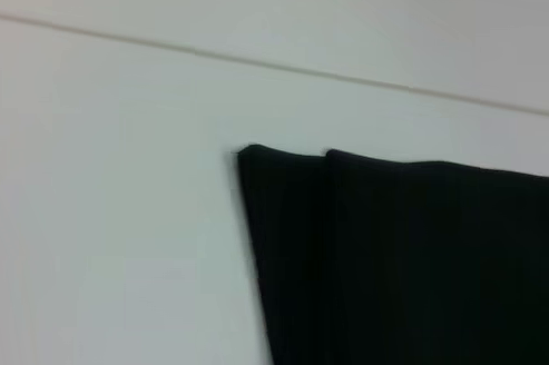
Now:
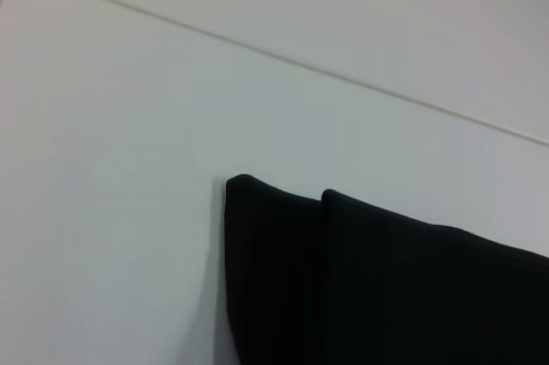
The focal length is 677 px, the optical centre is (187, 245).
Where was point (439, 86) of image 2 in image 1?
[202, 22]
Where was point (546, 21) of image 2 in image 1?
out of view
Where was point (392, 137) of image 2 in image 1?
[136, 98]
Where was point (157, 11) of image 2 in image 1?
out of view
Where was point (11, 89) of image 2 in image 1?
out of view
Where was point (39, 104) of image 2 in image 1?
out of view
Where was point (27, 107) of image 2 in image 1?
out of view
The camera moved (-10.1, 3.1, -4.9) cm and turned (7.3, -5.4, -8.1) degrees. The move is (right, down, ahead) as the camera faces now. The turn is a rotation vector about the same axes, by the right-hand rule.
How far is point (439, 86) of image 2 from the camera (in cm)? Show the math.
In image 1: (202, 22)
Lens distortion: small
Without the rotation = (202, 22) rotated by (-7.3, 5.4, 8.1) degrees = (289, 121)
Disparity in x = 289 - 439 = -150 px
Pixels from centre = 289 - 187 = 102 px
Depth = (focal length * move right - pixels from centre * move ahead) / disparity = (677 * (-10.1) - 102 * (-4.9)) / (-150) = (-6837.7 - (-499.8)) / (-150) = -6337.9 / (-150) = 42.3 cm
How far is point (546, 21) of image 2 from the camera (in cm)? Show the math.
In image 1: out of view, so can't triangulate
Depth ~ 54.7 cm
